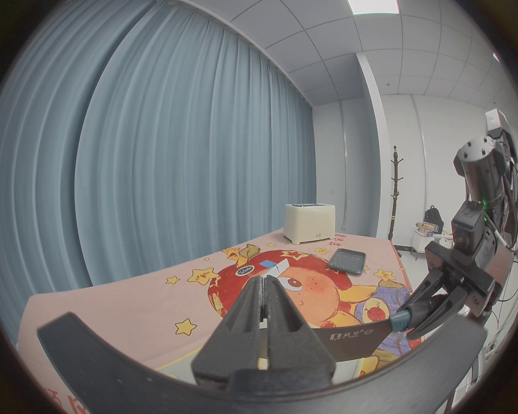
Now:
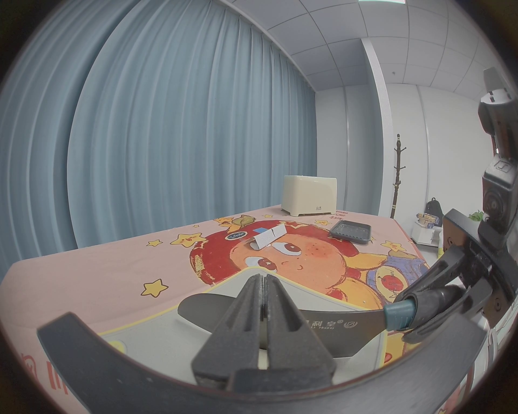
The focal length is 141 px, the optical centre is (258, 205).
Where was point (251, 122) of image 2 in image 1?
[252, 144]
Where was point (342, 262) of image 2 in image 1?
[336, 296]
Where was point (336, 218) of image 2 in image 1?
[335, 244]
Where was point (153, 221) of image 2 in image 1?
[159, 244]
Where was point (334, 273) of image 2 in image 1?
[328, 308]
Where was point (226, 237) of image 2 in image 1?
[236, 272]
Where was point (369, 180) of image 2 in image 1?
[367, 193]
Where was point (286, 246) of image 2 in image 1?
[289, 281]
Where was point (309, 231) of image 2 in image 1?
[309, 263]
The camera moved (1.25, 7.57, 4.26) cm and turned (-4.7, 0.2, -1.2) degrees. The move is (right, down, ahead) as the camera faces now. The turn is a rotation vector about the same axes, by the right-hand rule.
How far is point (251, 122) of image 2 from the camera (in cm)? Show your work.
In image 1: (252, 144)
Lens distortion: too large to triangulate
Estimated depth ~ 118.2 cm
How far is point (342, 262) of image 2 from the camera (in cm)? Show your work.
In image 1: (336, 296)
Lens distortion: too large to triangulate
Estimated depth ~ 22.0 cm
